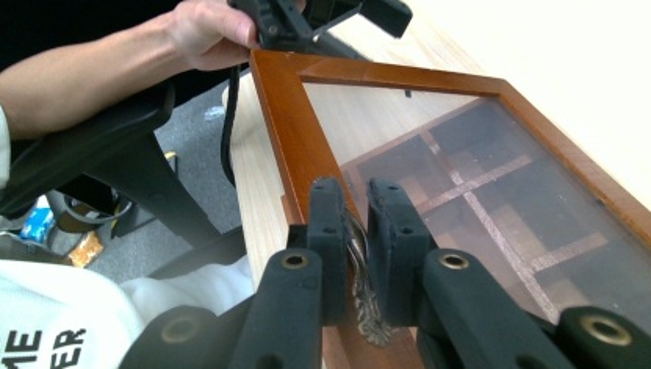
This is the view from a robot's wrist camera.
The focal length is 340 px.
### does the ornate metal clasp at [360, 257] exceed 0.07 m in distance from the camera
Yes.

### How far does the spot at [354, 271] lie from the point of view of this shot? Reply in plain English.
Approximately 0.10 m.

### Not the pixel distance, the real one: how far is the spot at [393, 102] from the ornate metal clasp at [360, 257]? Reply in plain English.
Just about 0.14 m.

### Measure how far the spot at [392, 272] and the spot at [507, 205] are from each other. Reply in plain English.
The distance is about 0.13 m.

### Say how far the spot at [354, 271] is from the spot at [631, 69]. Reply in plain English.
0.34 m

### Along the viewing direction, how far away is the spot at [438, 108]? Reply in plain English.
Maybe 0.22 m.

